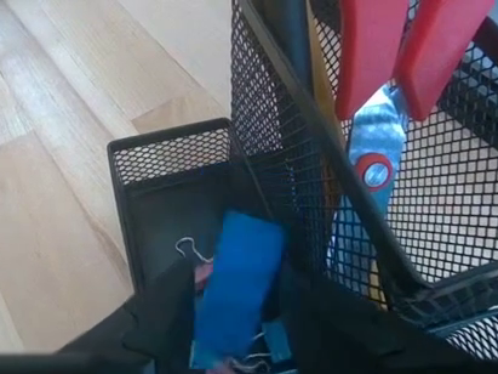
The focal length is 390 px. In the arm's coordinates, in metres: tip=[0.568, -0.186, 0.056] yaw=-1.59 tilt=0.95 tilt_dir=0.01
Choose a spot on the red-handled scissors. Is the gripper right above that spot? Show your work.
Red-handled scissors: at (364, 61)
Where the gripper would land: (234, 347)
Gap right in the image ≈ 0.032 m
Gap up in the image ≈ 0.042 m
Image right, in the arm's axes = (cos(yaw), sin(yaw)) = (cos(-1.59), sin(-1.59)) = (-0.019, -1.000)
Image up, in the arm's axes = (-sin(yaw), cos(yaw)) = (1.000, -0.019)
Move = gap right · image right + gap up · image up = 0.032 · (-0.019, -1.000) + 0.042 · (1.000, -0.019) = (0.041, -0.033) m
Goal = tip + move = (0.568, -0.186) + (0.041, -0.033) = (0.609, -0.219) m
Length of the move = √(0.041² + (-0.033)²) = 0.053 m
Lined up (within 0.02 m)? 0.053 ≥ 0.02, so no
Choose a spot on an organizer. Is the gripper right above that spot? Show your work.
Organizer: at (166, 154)
Where the gripper would land: (234, 347)
Gap right in the image ≈ -0.028 m
Gap up in the image ≈ 0.078 m
Image right, in the arm's axes = (cos(yaw), sin(yaw)) = (cos(-1.59), sin(-1.59)) = (-0.019, -1.000)
Image up, in the arm's axes = (-sin(yaw), cos(yaw)) = (1.000, -0.019)
Move = gap right · image right + gap up · image up = -0.028 · (-0.019, -1.000) + 0.078 · (1.000, -0.019) = (0.079, 0.027) m
Goal = tip + move = (0.568, -0.186) + (0.079, 0.027) = (0.647, -0.159) m
Length of the move = √(0.079² + 0.027²) = 0.083 m
Lined up (within 0.02 m)? 0.083 ≥ 0.02, so no
